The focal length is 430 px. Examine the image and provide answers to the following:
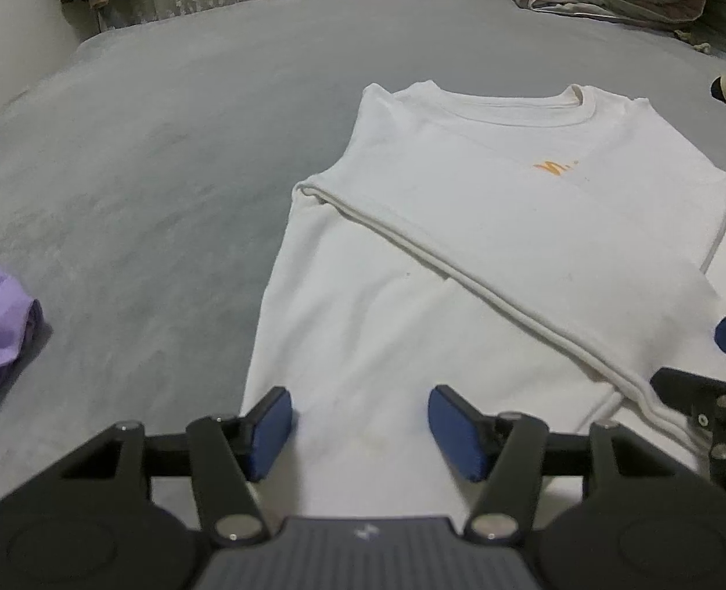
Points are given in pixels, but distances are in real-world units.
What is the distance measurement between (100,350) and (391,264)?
153 mm

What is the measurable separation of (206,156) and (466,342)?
26.3cm

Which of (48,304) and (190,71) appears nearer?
(48,304)

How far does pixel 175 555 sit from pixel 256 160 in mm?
295

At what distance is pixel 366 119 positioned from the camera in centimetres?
30.0

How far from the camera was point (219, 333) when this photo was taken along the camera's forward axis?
19.0cm

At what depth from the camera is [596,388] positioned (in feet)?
0.486

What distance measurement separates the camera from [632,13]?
0.665 meters

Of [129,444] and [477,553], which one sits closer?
[477,553]

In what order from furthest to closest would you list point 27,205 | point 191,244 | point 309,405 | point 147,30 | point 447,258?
1. point 147,30
2. point 27,205
3. point 191,244
4. point 447,258
5. point 309,405

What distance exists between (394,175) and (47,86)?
1088 mm

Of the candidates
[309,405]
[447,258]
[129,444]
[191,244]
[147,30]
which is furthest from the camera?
[147,30]

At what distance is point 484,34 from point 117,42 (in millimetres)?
1152

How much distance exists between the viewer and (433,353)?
0.170 metres

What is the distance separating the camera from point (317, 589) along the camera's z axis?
4.7cm

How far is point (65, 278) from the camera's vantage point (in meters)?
0.235

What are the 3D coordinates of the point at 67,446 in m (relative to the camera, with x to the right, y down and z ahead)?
(-0.131, 0.067, 0.151)

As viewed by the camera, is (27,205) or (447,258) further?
(27,205)

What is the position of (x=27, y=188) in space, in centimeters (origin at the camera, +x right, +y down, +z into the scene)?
(-36.4, -11.6, 35.6)

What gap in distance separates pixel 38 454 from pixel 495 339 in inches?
8.35

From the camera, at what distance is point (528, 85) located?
38.0 cm

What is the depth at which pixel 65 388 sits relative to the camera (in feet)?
0.570

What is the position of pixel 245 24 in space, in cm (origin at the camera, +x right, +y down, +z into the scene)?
(-25.8, -59.5, 79.4)
